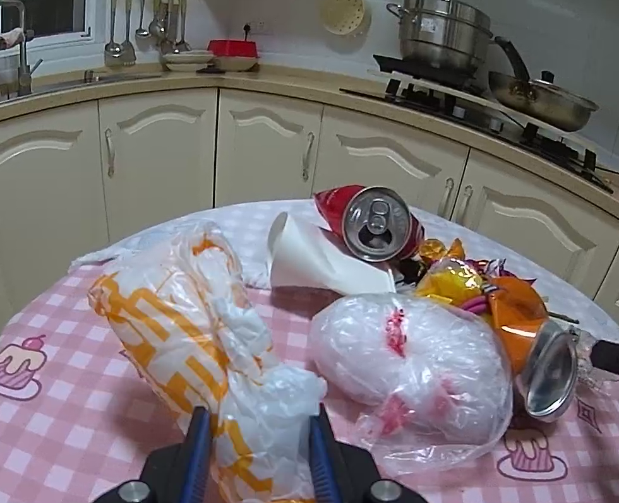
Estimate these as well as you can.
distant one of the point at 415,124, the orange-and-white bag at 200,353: the point at 415,124
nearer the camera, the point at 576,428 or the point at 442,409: the point at 442,409
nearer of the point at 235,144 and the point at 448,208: the point at 448,208
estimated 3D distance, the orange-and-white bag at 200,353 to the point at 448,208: 88.4cm
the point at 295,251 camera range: 24.8cm
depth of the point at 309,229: 27.3cm
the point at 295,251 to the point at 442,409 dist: 13.2cm
